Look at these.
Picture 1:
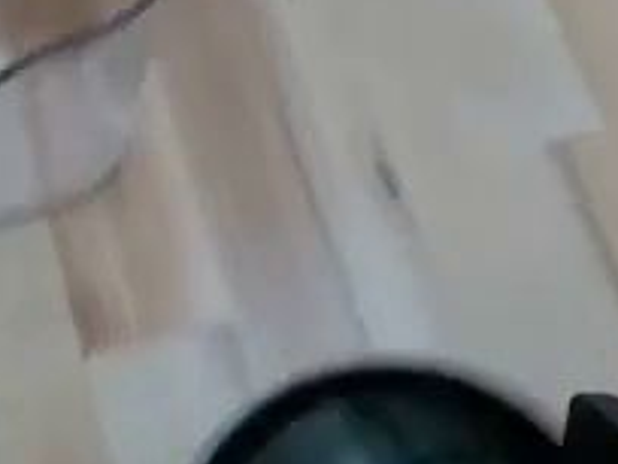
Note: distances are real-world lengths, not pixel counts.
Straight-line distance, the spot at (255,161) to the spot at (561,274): 97 mm.
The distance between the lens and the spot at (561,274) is 306 mm.
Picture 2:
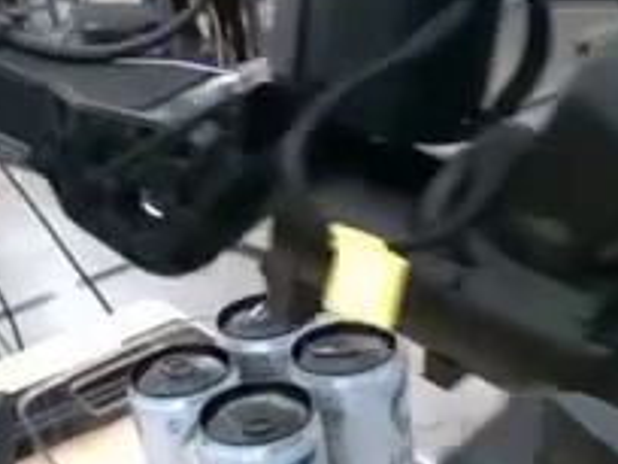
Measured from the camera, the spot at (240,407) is 460 mm away.
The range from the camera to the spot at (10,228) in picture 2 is 3761 mm.
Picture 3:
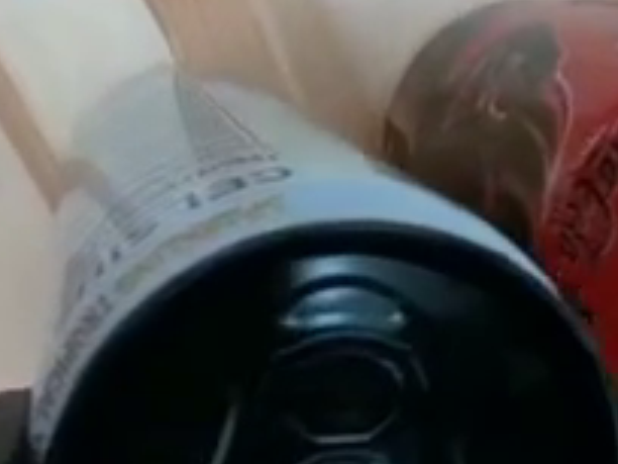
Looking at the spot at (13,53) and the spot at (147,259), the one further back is the spot at (13,53).
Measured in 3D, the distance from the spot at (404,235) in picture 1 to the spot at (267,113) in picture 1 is 56 mm.
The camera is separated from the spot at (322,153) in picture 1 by 306 mm.
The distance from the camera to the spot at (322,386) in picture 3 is 88 mm.
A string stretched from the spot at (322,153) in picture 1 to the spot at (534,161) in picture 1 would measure 66 mm.
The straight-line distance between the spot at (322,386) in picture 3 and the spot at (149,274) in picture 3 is 18 mm.
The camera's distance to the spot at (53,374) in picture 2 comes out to 852 mm.
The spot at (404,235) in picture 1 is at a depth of 302 mm.
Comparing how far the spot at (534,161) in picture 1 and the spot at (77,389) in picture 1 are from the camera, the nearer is the spot at (77,389) in picture 1.
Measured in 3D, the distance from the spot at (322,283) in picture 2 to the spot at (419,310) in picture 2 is 36 mm.
